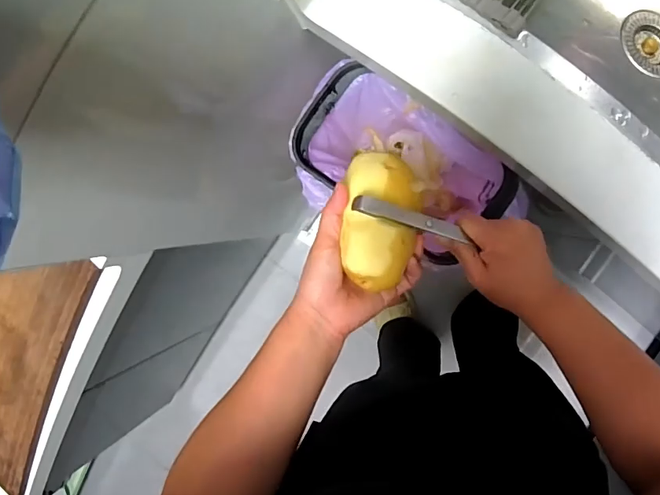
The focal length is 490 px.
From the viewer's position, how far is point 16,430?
0.54 m

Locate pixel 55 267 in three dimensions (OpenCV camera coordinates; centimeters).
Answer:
(-31.5, 2.1, 48.7)

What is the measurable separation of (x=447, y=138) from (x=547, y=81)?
0.568 ft

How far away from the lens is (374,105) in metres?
0.61

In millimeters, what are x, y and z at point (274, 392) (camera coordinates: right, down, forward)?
(-44, 109, 353)

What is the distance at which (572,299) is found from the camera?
1.181ft

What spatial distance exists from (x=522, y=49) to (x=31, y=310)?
24.17 inches

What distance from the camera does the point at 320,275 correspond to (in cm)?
38.0

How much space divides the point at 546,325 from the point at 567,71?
247 mm

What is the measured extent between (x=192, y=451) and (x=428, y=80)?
38.1cm

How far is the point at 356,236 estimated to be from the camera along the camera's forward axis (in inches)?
14.87

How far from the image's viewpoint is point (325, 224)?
39.0 cm

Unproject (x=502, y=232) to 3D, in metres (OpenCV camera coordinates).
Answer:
(0.140, -0.012, 0.378)

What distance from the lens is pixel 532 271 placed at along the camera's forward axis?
371mm

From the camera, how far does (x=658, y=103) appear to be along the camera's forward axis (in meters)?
0.57

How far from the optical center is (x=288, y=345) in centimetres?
37.1

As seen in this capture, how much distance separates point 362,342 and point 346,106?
2.533ft
